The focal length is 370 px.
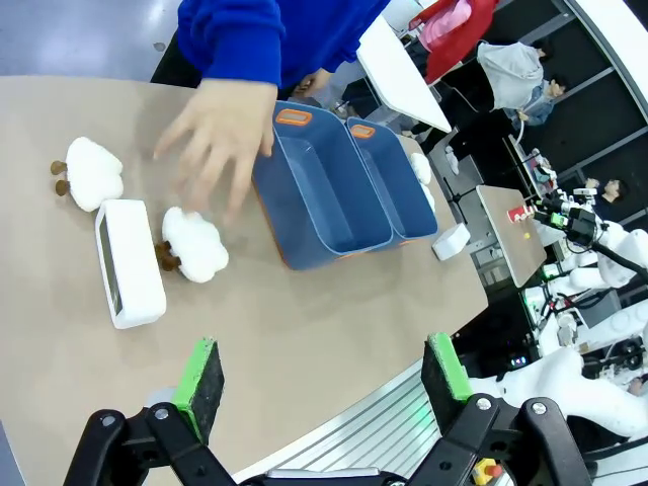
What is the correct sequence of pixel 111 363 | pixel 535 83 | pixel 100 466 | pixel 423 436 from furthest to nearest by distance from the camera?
1. pixel 535 83
2. pixel 423 436
3. pixel 111 363
4. pixel 100 466

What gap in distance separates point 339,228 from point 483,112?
322.3 centimetres

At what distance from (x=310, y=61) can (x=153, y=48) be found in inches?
54.71

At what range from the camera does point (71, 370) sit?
0.31 meters

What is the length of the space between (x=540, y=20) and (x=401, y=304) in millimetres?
5307

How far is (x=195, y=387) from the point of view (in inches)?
4.29

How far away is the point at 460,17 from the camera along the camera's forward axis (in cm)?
201.0

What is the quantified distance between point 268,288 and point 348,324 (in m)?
0.17

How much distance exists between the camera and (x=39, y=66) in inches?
44.32

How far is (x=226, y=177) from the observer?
565mm

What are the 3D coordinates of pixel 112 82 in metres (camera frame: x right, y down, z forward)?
(-0.332, -0.261, 0.471)

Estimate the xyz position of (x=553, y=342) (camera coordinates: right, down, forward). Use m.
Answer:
(1.529, 0.628, 2.060)

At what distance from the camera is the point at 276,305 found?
539 mm

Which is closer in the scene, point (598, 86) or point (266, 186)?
point (266, 186)

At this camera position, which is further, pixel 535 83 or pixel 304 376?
pixel 535 83

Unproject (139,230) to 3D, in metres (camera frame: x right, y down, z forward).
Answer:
(-0.199, -0.020, 0.361)

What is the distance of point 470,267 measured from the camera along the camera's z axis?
42.64 inches

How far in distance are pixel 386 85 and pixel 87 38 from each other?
1464 millimetres

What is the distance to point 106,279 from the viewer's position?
0.36 m

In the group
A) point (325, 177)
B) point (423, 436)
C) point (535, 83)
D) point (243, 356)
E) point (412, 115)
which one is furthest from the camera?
point (535, 83)

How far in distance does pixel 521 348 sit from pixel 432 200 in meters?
1.94

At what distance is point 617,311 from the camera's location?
8.910ft
